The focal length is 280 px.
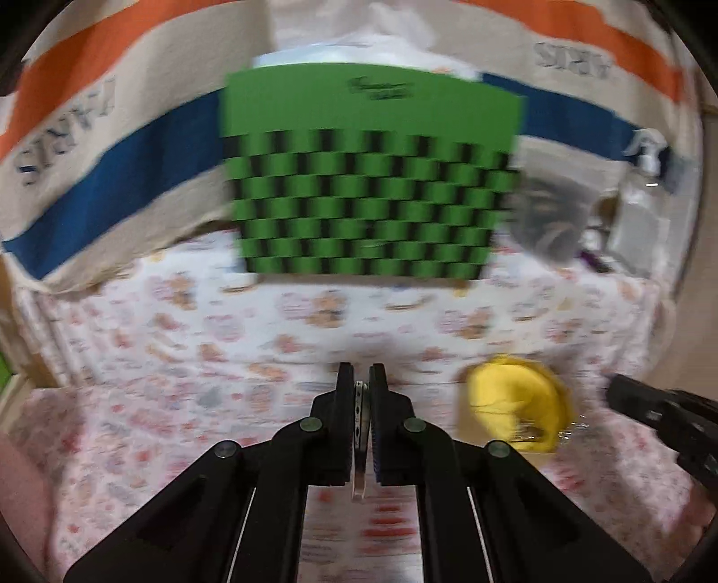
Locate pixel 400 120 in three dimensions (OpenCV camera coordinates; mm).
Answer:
(23, -95, 122)

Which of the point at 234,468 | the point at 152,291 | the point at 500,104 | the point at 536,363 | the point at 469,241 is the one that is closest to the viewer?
the point at 234,468

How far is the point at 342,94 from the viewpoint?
11.3 cm

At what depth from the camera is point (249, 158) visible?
131mm

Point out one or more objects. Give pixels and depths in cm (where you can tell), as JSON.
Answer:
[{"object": "thin silver bangle", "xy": [359, 413]}, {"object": "striped tote bag", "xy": [112, 148]}, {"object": "yellow cushioned jewelry box", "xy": [516, 408], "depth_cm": 22.2}, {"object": "green checkered tissue box", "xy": [368, 180], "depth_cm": 14.3}]

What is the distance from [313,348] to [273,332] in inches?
1.49

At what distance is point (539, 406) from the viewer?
0.219m

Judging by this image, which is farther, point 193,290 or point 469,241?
point 193,290

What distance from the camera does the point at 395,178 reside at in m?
0.142

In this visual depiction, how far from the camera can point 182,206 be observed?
19.0 centimetres

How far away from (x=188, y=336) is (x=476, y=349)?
11.11 inches

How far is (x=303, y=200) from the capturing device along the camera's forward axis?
149mm

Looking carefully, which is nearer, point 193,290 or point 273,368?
point 193,290

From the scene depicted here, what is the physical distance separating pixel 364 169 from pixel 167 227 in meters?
0.177

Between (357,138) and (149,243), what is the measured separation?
198 millimetres

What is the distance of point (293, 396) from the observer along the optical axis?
0.252m

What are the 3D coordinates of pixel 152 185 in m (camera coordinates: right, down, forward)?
(-0.162, -0.090, 0.159)

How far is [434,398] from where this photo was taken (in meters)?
0.259
